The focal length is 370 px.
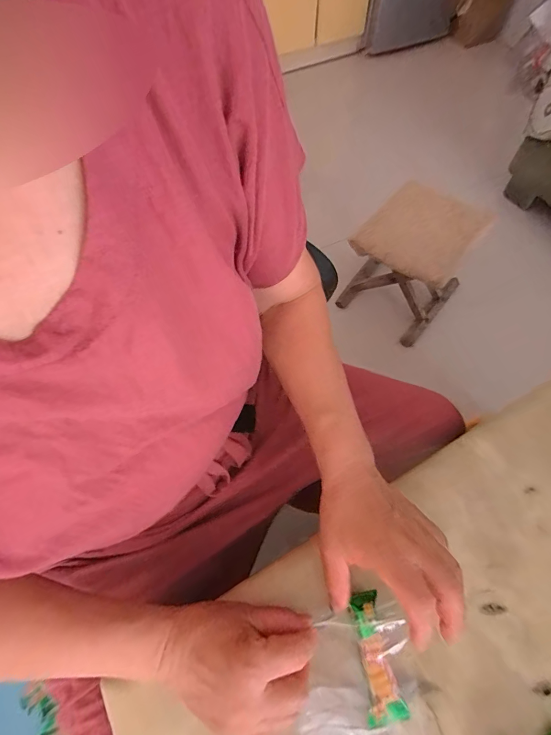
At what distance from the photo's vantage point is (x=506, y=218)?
4.476 feet

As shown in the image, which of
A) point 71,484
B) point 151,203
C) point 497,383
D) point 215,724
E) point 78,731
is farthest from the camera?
point 497,383

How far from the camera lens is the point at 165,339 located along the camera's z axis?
8.78 inches

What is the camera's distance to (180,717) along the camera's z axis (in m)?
0.289

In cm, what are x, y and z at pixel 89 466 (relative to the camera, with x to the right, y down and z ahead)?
(-11.7, 6.3, 23.6)

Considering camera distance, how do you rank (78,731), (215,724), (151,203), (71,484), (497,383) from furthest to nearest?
(497,383)
(78,731)
(215,724)
(71,484)
(151,203)

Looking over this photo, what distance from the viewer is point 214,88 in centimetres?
18.8

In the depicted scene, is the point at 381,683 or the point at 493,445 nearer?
the point at 381,683

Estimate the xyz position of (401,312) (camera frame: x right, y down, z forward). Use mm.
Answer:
(365, -160, 1080)

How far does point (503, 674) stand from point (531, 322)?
130.9 cm

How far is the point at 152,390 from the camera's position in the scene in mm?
235

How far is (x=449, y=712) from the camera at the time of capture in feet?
0.958

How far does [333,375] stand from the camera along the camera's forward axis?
0.353m

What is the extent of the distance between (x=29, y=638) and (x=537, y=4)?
2410 millimetres

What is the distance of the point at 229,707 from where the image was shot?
0.839 feet

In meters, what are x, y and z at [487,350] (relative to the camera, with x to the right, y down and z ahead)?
(0.822, -0.064, 1.450)

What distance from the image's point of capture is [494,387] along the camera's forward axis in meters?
1.415

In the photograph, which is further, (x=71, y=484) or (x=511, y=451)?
(x=511, y=451)

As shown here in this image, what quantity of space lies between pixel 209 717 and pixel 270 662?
62 millimetres

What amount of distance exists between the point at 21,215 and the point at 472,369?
1604mm

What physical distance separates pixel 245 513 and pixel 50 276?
34.5 centimetres

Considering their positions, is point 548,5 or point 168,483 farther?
point 548,5

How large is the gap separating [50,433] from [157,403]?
0.205 ft
